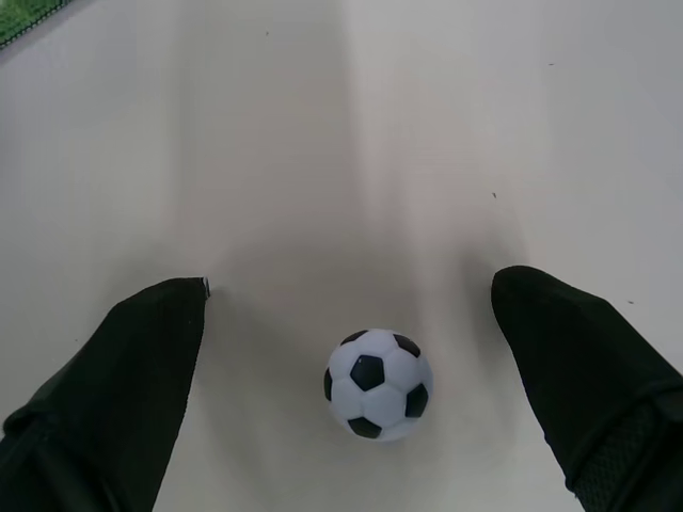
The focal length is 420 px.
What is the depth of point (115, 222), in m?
0.10
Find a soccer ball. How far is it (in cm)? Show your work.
Location: (378, 376)
Opposite edges: (354, 434), (400, 335)
Apparent size = √((400 − 354)² + (434 − 335)²) = 109 px
Actual size ≈ 2.2 cm
Depth = focal length × actual size ÷ apparent size = 420 × 2.2 ÷ 109 = 8.5 cm
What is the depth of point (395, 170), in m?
0.11
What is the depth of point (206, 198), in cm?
10.7
